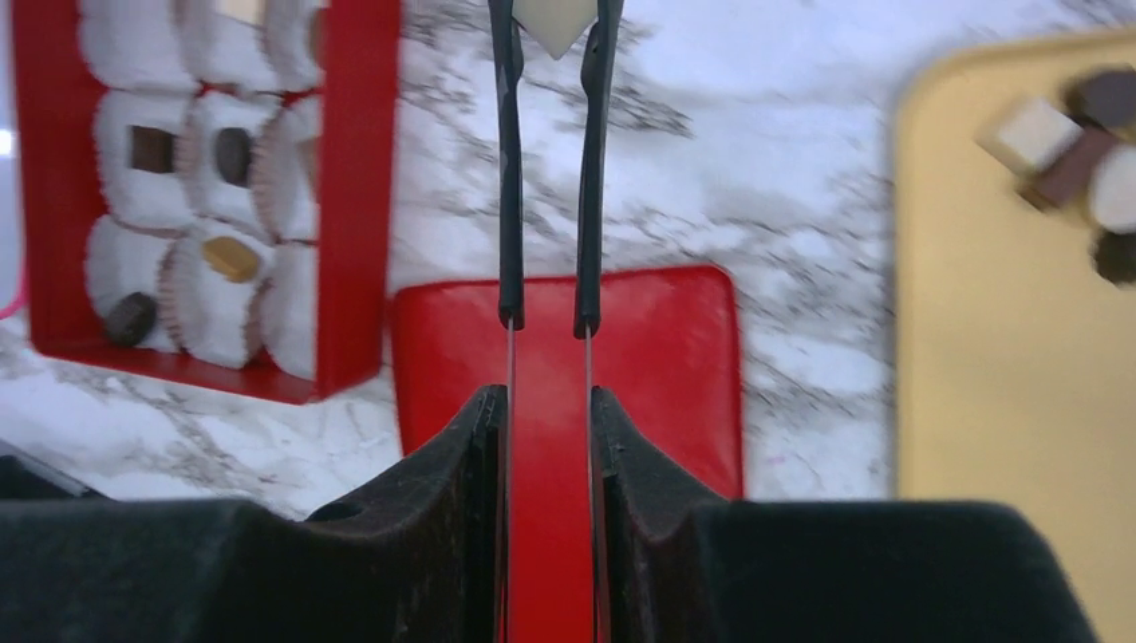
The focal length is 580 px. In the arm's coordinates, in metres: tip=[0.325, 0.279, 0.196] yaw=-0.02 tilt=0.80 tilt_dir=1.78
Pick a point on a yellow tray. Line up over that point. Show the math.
Yellow tray: at (1016, 322)
Spot straight below the gripper: (637, 327)
Gap right in the picture: about 0.184 m
Gap up in the picture: about 0.006 m
Picture right, in the arm's axes = (cos(yaw), sin(yaw)) = (cos(-0.02), sin(-0.02)) = (1.000, -0.020)
Picture up, in the arm's axes = (-sin(yaw), cos(yaw)) = (0.020, 1.000)
Move = gap right * picture right + gap up * picture up = 0.184 * (1.000, -0.020) + 0.006 * (0.020, 1.000) = (0.184, 0.002) m
Target = tip + move = (0.325, 0.279) + (0.184, 0.002) = (0.509, 0.281) m
Length of the move = sqrt(0.184^2 + 0.002^2) = 0.184 m
Lined up to begin with (within 0.02 m)? 0.184 >= 0.02, so no
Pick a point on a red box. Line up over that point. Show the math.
Red box: at (60, 90)
Spot straight below the gripper: (637, 327)
Gap right in the picture: about -0.335 m
Gap up in the picture: about 0.139 m
Picture right, in the arm's axes = (cos(yaw), sin(yaw)) = (cos(-0.02), sin(-0.02)) = (1.000, -0.020)
Picture up, in the arm's axes = (-sin(yaw), cos(yaw)) = (0.020, 1.000)
Move = gap right * picture right + gap up * picture up = -0.335 * (1.000, -0.020) + 0.139 * (0.020, 1.000) = (-0.332, 0.146) m
Target = tip + move = (0.325, 0.279) + (-0.332, 0.146) = (-0.007, 0.425) m
Length of the move = sqrt((-0.332)^2 + 0.146^2) = 0.363 m
Lined up to begin with (within 0.02 m)? 0.363 >= 0.02, so no
